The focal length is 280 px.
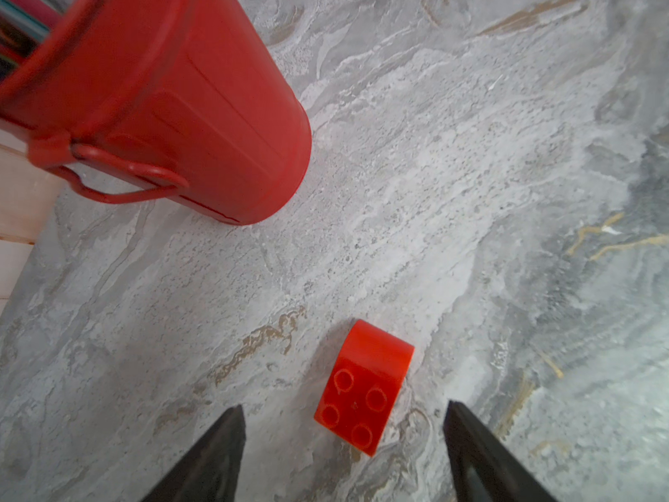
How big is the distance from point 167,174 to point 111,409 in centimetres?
17.3

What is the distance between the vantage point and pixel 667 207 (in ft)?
0.391

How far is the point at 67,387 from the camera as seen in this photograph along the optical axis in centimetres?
20.5

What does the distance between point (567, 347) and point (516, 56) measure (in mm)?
141

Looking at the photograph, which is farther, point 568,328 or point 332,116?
point 332,116

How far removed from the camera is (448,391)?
0.133 meters

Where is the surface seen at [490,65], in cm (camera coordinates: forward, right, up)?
(15.2, 8.6, 9.5)

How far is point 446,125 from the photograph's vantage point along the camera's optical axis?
154 mm

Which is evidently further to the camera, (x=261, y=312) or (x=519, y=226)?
(x=261, y=312)

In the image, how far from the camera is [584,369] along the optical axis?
0.390 ft

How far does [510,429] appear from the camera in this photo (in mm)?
123

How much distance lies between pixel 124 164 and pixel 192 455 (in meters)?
0.086

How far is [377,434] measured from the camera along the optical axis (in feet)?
0.398

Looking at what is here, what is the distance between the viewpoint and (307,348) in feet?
0.516

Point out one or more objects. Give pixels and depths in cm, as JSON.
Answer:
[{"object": "small red lego brick", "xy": [363, 386], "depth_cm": 12.7}]

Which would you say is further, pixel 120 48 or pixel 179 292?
pixel 179 292

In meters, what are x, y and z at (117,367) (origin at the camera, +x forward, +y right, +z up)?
(0.194, -0.146, -0.074)

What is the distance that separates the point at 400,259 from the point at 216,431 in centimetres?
10.7
